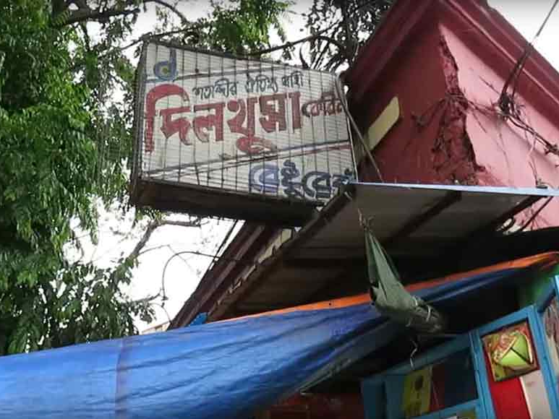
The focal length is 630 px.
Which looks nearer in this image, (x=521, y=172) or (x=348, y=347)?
(x=348, y=347)

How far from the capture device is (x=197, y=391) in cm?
325

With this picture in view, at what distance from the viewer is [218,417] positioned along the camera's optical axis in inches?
130

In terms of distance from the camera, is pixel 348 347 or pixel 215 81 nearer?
pixel 348 347

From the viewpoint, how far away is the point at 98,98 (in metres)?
8.45

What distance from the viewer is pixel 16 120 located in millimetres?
6182

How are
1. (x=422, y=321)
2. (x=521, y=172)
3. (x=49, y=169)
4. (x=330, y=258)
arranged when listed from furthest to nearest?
(x=49, y=169) → (x=521, y=172) → (x=330, y=258) → (x=422, y=321)

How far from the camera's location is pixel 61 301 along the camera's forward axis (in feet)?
21.5

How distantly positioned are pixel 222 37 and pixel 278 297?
5112mm

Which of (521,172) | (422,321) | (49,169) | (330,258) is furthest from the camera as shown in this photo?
(49,169)

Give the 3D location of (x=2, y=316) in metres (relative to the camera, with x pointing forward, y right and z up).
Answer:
(6.36, -2.79, -1.08)

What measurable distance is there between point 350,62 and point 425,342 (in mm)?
3275

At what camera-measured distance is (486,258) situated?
3776mm

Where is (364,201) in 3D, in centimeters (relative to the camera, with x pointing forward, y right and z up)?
(345, 46, 4)

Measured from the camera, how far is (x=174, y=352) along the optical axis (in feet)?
11.1

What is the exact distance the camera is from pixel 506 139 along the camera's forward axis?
5049 mm

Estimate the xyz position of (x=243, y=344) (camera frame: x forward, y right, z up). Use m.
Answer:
(3.46, -0.20, -0.74)

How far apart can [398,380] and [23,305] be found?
3831 millimetres

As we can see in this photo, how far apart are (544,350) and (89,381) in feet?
7.61

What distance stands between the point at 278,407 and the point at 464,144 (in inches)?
110

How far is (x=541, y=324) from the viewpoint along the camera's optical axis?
3351 mm

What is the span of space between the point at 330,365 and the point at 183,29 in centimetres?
681

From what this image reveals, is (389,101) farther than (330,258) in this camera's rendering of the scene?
Yes
